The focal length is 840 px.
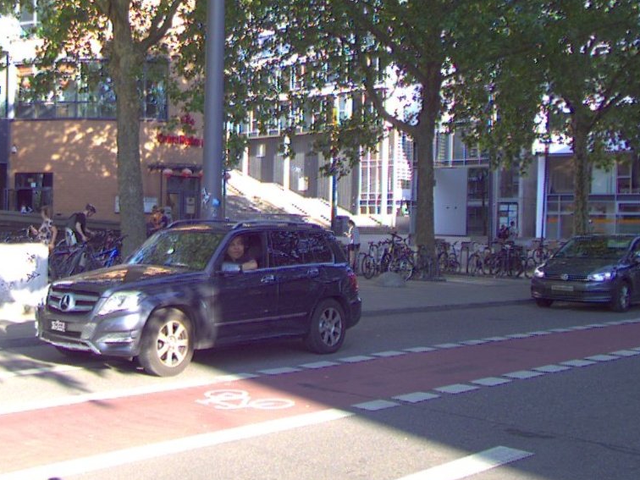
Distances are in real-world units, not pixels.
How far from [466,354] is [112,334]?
15.1 feet

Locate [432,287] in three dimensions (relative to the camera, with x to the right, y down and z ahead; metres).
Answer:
(2.50, 1.07, 20.84)

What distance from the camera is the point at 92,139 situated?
4340 centimetres

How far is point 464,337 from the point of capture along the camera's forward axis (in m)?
12.8

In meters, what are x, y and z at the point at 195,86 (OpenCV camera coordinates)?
(-2.70, -3.19, 18.06)

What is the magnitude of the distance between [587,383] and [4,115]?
40.4 metres

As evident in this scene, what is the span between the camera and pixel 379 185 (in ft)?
248

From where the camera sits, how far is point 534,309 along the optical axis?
18030 mm

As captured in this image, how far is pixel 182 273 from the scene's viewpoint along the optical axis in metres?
9.14

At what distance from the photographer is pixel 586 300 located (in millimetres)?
20990

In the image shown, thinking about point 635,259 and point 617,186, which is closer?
point 635,259

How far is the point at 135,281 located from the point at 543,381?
4290mm

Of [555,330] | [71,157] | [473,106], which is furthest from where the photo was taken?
[71,157]

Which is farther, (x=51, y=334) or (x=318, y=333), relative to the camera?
(x=318, y=333)

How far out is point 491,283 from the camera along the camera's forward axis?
23.5m

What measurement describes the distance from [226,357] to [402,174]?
6586 cm

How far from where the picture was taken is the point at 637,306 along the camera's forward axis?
758 inches

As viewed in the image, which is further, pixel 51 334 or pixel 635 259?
pixel 635 259

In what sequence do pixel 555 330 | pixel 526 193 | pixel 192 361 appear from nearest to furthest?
1. pixel 192 361
2. pixel 555 330
3. pixel 526 193

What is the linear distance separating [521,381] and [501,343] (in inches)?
119

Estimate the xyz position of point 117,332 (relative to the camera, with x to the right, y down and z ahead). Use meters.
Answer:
(-2.06, 0.91, 8.38)

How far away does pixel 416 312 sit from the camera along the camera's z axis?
53.4 ft

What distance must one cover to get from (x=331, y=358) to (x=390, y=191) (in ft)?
224
